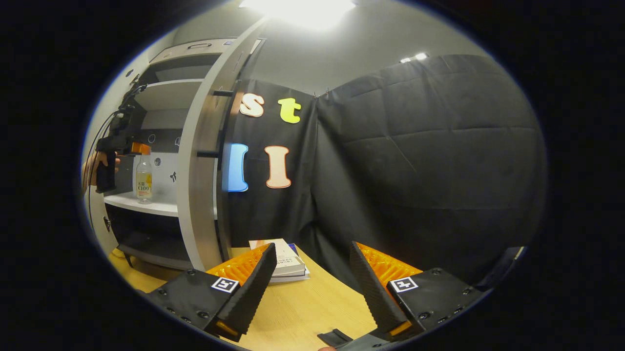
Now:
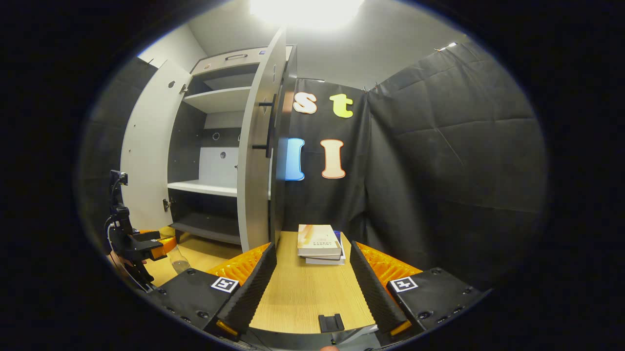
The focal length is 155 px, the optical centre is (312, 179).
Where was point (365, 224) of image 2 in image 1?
[315, 233]
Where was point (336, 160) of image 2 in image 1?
[281, 168]
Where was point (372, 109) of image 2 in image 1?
[320, 116]
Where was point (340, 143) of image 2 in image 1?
[285, 150]
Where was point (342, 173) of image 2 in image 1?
[287, 182]
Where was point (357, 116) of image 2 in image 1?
[304, 122]
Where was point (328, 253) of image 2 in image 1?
[291, 270]
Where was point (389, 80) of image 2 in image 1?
[343, 86]
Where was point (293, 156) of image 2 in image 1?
[235, 164]
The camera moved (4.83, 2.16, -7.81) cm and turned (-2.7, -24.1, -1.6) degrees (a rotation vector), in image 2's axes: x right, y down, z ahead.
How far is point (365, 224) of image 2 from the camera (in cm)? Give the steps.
In image 1: (315, 233)
Lens distortion: too large to triangulate
Depth ~ 102.3 cm
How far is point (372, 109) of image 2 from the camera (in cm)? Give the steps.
In image 1: (320, 116)
Lens distortion: too large to triangulate
Depth ~ 106.2 cm
